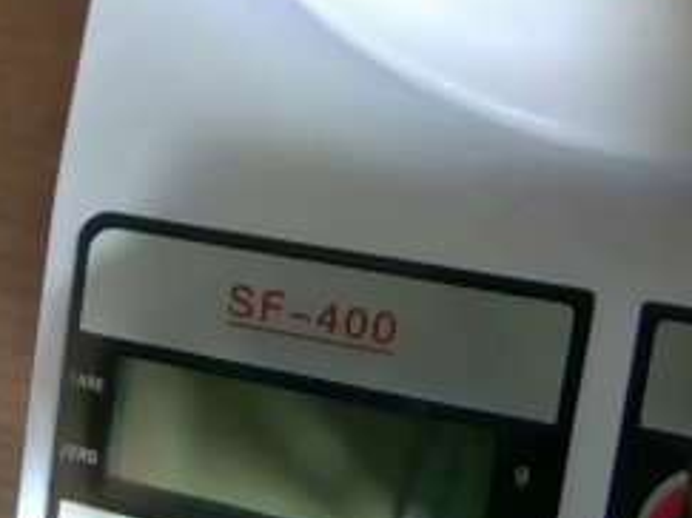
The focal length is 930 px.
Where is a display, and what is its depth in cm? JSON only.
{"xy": [368, 473], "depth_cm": 12.1}
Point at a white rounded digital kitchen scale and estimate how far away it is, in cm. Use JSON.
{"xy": [414, 325], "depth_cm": 11.8}
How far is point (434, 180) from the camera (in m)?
0.12
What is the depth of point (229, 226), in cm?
12.5
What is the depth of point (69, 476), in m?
0.13
